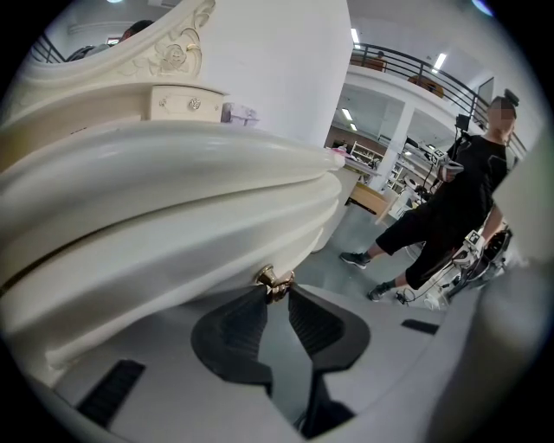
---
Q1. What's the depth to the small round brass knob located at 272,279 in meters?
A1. 0.100 metres

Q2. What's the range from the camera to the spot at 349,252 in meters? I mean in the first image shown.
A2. 1.243 metres

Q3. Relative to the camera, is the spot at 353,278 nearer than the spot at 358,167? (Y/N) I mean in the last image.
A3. N

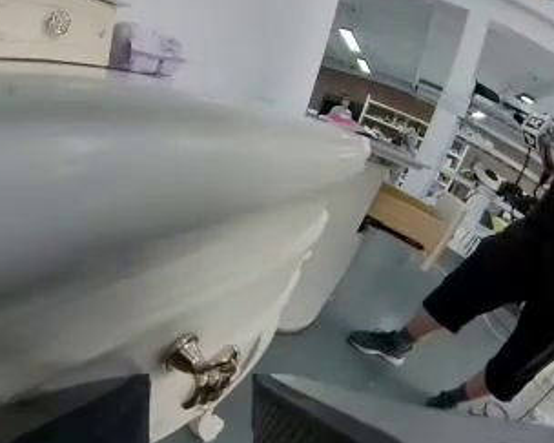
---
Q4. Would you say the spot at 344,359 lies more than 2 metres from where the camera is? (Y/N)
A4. N

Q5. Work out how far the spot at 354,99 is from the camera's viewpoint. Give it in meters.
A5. 6.746 metres

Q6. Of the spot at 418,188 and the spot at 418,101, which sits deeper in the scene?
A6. the spot at 418,101

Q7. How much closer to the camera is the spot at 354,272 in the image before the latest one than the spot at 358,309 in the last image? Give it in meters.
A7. 0.438 metres

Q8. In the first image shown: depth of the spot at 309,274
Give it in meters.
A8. 0.911 metres

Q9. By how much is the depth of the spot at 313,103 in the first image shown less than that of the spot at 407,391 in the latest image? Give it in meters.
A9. 0.334 metres

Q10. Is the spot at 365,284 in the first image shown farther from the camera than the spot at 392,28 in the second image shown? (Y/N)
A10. N

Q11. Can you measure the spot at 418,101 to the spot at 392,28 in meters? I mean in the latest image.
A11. 2.276 metres

